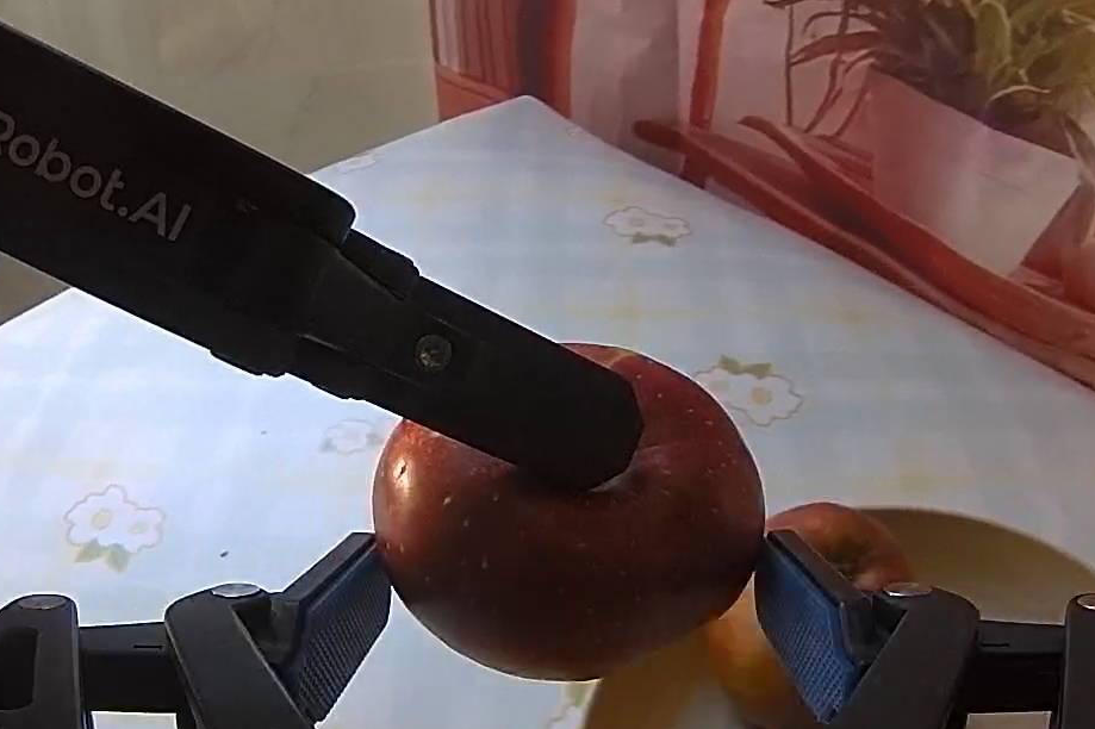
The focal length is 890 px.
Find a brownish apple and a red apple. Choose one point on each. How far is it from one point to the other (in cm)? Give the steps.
Brownish apple: pixel (735, 641), depth ≈ 22.7 cm
Red apple: pixel (551, 583), depth ≈ 11.7 cm
Difference in the image plane ≈ 6.7 cm
Depth difference = 22.7 - 11.7 = 11.0 cm
Straight-line distance = √(difference in the image plane² + depth difference²) = √(6.7² + 11.0²) = 12.9 cm
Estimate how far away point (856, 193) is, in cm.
53.9
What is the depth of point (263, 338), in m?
0.09
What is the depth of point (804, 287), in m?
0.43
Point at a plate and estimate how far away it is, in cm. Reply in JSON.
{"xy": [663, 727], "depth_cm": 23.9}
